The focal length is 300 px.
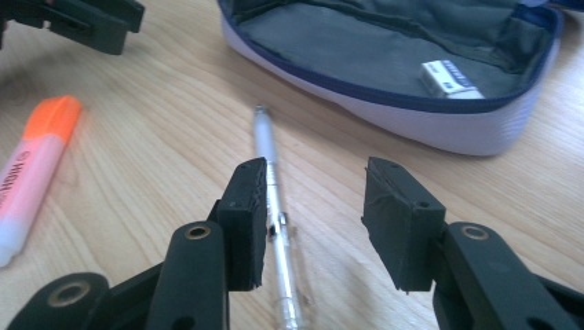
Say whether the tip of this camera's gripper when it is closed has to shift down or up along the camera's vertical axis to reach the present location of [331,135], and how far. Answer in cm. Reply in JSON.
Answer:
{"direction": "up", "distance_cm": 2.6}

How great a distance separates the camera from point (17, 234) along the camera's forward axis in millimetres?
147

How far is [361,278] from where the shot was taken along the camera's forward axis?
12.7cm

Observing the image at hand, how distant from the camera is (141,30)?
288 millimetres

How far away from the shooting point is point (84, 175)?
17.8 centimetres

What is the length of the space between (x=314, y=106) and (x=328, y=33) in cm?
7.8

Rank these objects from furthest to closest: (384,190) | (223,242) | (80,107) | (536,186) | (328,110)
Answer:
(80,107)
(328,110)
(536,186)
(384,190)
(223,242)

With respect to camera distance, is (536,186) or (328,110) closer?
(536,186)

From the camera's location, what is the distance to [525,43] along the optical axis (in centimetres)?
18.0

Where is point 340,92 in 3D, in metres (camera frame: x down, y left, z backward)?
(-0.038, -0.026, -0.154)

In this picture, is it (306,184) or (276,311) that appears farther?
(306,184)

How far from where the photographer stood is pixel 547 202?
0.458ft

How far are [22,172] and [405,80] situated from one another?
0.764 feet

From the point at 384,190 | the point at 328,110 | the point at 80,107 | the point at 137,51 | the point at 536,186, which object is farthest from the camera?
the point at 137,51

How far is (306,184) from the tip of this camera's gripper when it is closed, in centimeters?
4.7

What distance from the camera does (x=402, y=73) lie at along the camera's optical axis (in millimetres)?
196

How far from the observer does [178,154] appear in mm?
182

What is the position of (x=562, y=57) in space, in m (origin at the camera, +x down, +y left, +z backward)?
(-0.075, -0.186, -0.204)

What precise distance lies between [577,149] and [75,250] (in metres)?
0.264

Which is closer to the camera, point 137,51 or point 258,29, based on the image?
point 258,29

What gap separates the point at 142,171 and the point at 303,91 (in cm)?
11.5

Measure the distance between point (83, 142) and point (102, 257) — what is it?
9.3cm

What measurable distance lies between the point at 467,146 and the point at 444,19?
121 millimetres

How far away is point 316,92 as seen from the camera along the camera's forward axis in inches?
6.94

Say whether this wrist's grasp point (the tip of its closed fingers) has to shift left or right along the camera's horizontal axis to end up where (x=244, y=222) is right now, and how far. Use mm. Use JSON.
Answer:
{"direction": "left", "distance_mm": 20}

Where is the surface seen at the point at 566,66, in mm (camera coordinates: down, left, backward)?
(-66, -183, -197)

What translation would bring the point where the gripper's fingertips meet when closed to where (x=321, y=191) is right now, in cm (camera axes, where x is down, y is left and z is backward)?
(0.5, -0.7, -4.3)
